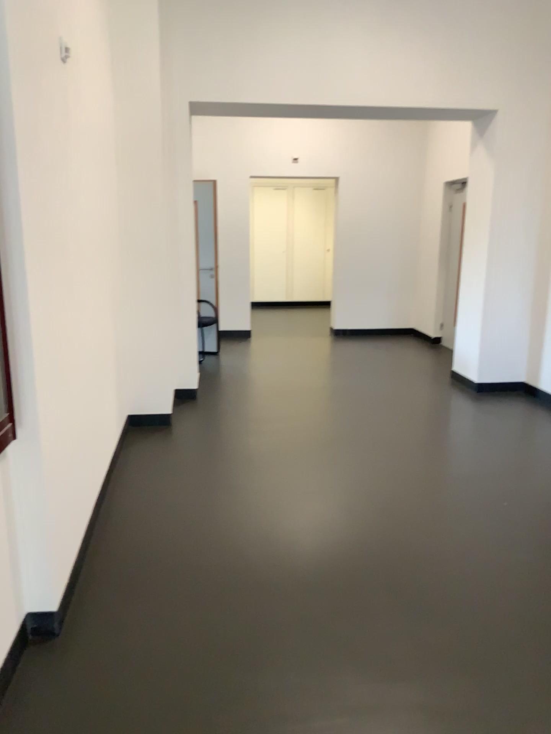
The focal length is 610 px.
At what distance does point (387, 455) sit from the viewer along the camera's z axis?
4.01 metres

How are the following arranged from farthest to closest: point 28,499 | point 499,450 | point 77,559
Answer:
point 499,450
point 77,559
point 28,499

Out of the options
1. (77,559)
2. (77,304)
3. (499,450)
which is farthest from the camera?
(499,450)

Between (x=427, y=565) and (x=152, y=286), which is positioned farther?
(x=152, y=286)

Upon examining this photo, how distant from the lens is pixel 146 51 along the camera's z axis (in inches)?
157

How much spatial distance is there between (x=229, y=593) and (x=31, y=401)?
44.1 inches

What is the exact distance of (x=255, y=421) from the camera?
4.68 meters

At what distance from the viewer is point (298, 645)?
2.19m

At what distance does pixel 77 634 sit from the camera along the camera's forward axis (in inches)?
88.4

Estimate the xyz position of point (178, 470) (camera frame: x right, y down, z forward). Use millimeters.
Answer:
(-606, 647, 3738)

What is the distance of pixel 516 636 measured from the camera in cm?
225

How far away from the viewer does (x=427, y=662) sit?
2121 millimetres

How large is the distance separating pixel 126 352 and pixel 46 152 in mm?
2187

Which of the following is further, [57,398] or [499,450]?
[499,450]

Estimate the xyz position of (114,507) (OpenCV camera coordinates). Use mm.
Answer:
(-859, 757, 3232)

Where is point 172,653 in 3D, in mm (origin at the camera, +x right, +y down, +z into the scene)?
(-368, 1018, 2145)

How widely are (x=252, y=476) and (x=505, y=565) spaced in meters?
1.51

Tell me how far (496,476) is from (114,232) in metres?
2.93

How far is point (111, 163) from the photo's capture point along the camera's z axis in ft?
13.2

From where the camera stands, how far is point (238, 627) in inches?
90.0

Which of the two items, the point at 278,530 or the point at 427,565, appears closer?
the point at 427,565

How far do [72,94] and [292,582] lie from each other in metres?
2.35

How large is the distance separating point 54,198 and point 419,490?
8.01ft
